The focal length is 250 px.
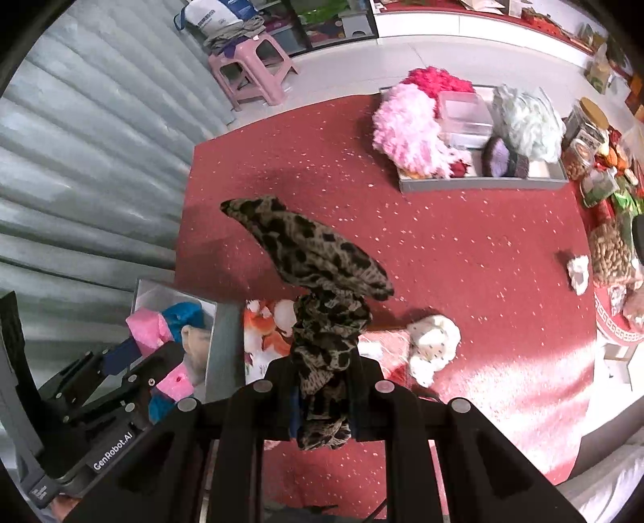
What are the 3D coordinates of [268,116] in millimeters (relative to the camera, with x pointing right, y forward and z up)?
(-295, 1121, 847)

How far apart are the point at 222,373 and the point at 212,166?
0.39 m

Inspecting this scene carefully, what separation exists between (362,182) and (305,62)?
4.675ft

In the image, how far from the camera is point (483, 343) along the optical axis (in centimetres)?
25.7

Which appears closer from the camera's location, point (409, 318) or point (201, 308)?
point (409, 318)

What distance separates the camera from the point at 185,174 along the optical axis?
0.86 metres

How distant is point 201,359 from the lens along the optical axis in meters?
0.33

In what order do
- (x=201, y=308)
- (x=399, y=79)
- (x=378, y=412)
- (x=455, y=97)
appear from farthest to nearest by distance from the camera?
(x=399, y=79) > (x=201, y=308) > (x=455, y=97) > (x=378, y=412)

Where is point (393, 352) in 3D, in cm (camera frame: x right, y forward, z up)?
(4.7, 15.7, -5.3)

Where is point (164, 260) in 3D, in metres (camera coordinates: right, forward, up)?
(-0.557, 0.743, 0.047)

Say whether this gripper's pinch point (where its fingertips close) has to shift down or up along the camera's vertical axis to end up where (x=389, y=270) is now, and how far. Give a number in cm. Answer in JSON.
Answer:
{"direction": "up", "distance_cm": 4.1}

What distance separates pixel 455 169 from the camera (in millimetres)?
257

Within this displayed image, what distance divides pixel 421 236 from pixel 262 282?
23.2 cm

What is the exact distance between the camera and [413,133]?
0.25m

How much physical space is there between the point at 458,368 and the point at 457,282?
10.8 centimetres

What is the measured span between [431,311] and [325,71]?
1430 millimetres

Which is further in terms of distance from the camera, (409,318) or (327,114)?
(327,114)

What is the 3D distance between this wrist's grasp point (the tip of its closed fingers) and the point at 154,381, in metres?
0.13

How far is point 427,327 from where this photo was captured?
0.26 meters

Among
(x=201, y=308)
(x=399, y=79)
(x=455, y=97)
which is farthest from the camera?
(x=399, y=79)

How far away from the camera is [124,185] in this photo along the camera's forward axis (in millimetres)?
586

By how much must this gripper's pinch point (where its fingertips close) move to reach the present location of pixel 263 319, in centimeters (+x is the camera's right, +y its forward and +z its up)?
(-7.1, 15.1, -1.7)

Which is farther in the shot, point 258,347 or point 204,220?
point 204,220

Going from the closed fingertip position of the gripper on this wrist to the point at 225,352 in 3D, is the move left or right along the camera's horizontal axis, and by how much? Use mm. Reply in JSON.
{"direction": "left", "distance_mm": 132}

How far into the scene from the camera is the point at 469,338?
0.26 m

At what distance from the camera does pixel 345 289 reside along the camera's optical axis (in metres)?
0.09

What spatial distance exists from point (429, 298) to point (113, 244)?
0.81 m
